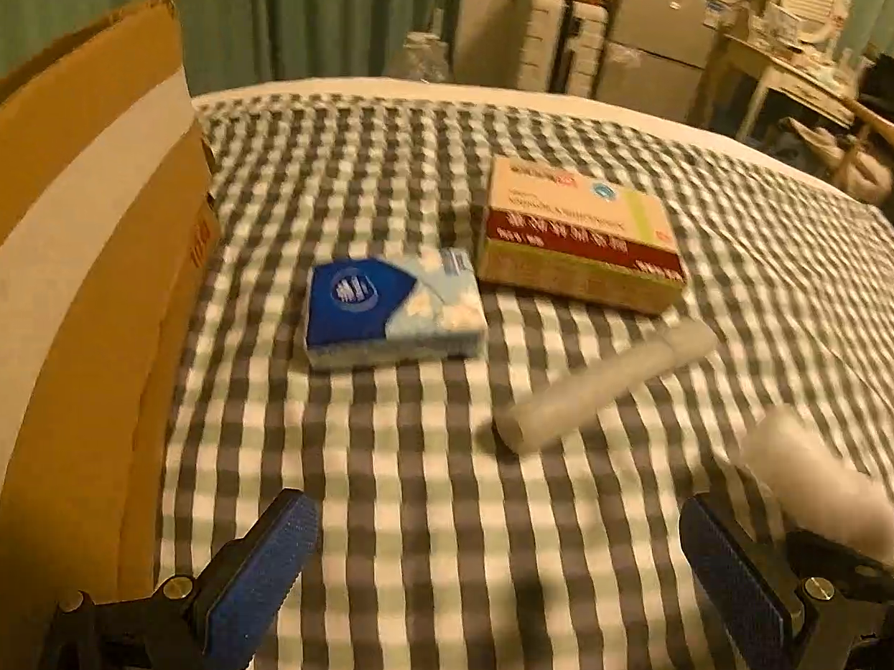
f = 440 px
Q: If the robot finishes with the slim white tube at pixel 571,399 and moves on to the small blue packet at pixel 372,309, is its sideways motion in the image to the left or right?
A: left
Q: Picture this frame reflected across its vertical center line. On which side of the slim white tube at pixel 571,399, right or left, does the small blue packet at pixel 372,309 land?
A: right
